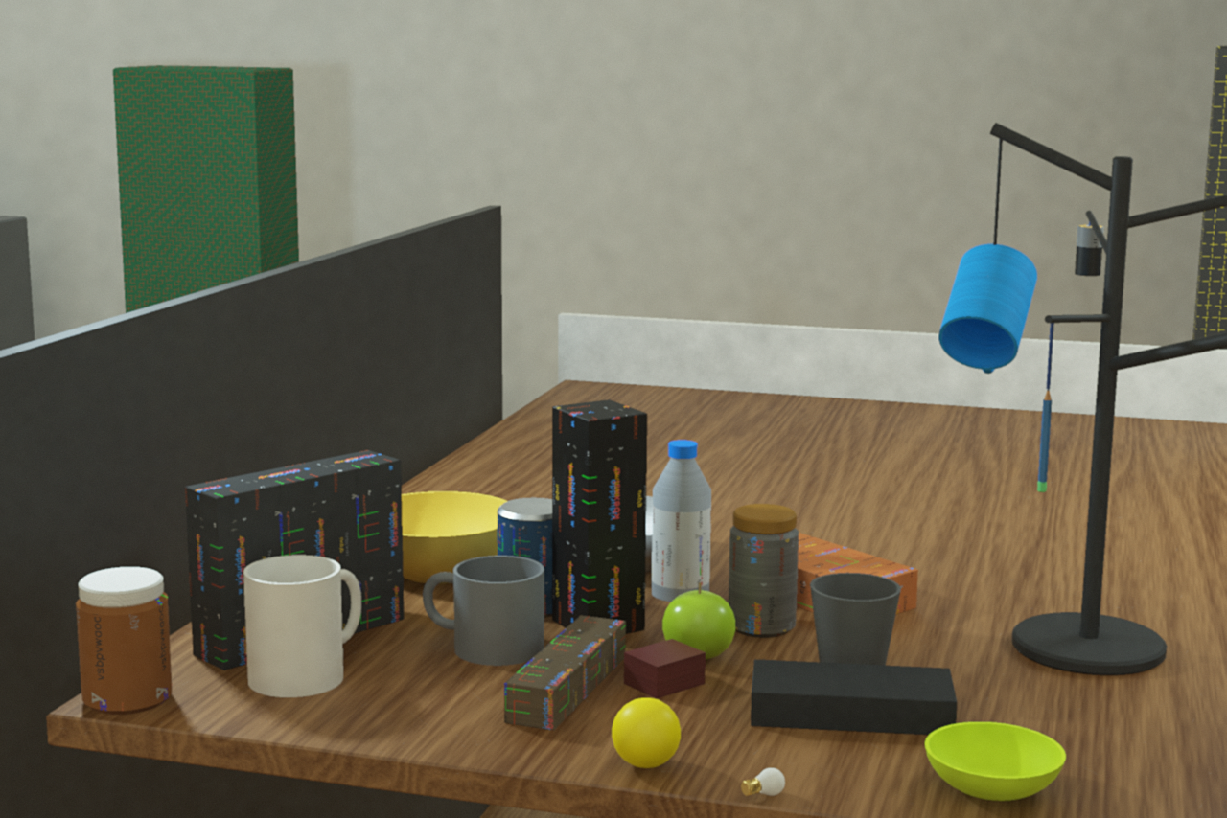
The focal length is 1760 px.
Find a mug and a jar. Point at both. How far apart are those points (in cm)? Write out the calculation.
Mug: pixel (992, 298), depth ≈ 164.8 cm
Jar: pixel (763, 570), depth ≈ 173.5 cm
Gap across the image ≈ 33.4 cm
Depth gap = 173.5 − 164.8 = 8.7 cm
Total distance = √(gap across the image² + depth gap²) = √(33.4² + 8.7²) = 34.5 cm
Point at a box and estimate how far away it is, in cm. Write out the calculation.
Pixel: (564, 672)
Edge pixels: (542, 649), (587, 695)
Size in the image = √((587 − 542)² + (695 − 649)²) = 64 px
Physical size ≈ 5.8 cm
Depth = focal length × physical size ÷ size in the image = 1760 × 5.8 ÷ 64 = 159.5 cm
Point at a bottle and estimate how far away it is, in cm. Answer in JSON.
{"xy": [681, 525], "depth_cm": 184.1}
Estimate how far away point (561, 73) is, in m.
4.428
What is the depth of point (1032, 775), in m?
1.365
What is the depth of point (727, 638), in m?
1.675
